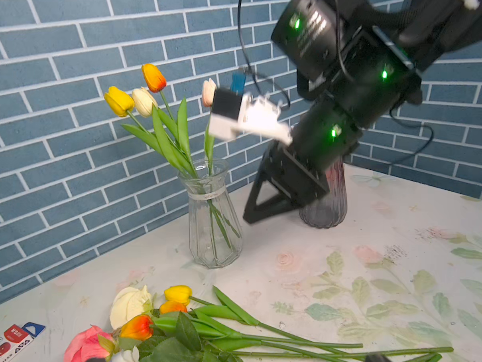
left or right of the gripper, the orange tulip at (151, 79)? -> Left.
How far forward, along the gripper's axis, is the orange tulip at (151, 79) from the tips of the jaws? [centimeters] -> Around 39.9 cm.
